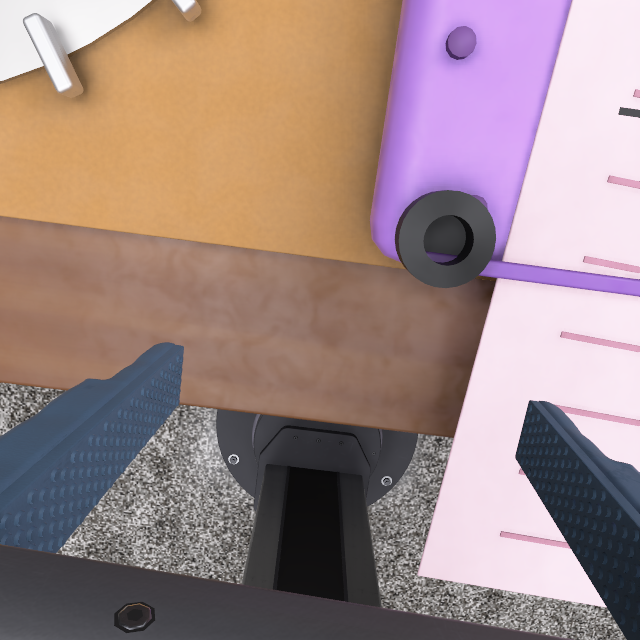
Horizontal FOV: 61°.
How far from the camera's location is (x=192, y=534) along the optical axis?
55.31 inches

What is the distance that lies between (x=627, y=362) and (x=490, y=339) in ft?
0.366

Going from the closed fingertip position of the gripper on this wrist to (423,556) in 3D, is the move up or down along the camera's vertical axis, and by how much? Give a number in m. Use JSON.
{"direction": "down", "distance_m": 0.175}

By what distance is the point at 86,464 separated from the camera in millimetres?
132

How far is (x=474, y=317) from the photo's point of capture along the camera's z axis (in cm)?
50.8

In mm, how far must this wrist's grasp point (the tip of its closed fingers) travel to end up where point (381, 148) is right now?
286

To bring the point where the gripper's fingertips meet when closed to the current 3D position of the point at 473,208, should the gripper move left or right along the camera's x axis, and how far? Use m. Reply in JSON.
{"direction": "right", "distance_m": 0.097}

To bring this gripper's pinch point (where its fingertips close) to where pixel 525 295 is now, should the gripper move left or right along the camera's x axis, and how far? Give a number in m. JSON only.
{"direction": "right", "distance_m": 0.147}

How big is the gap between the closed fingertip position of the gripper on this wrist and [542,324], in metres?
0.275

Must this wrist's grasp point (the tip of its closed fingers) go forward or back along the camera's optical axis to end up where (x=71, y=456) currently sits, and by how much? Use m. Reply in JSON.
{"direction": "back", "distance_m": 0.083}

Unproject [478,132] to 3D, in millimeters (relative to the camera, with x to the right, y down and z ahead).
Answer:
(115, -136, 397)

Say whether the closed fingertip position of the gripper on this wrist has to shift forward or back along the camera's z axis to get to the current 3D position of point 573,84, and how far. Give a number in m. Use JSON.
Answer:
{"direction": "forward", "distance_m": 0.180}

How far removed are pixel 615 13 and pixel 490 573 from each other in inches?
17.63

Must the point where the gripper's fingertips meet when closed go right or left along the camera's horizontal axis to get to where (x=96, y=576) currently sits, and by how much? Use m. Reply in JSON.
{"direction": "left", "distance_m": 0.040}

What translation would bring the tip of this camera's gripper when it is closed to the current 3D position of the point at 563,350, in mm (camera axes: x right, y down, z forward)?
(181, -7, 225)

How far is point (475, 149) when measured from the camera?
1.310 feet

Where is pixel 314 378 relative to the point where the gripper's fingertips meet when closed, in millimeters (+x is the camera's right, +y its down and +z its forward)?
(-17, 25, 316)

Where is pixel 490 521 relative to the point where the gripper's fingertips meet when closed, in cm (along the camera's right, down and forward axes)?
(13.4, 14.1, 26.0)

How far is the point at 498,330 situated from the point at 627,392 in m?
0.119

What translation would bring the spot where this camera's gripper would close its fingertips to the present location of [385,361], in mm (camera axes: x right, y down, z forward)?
(51, 9, 312)
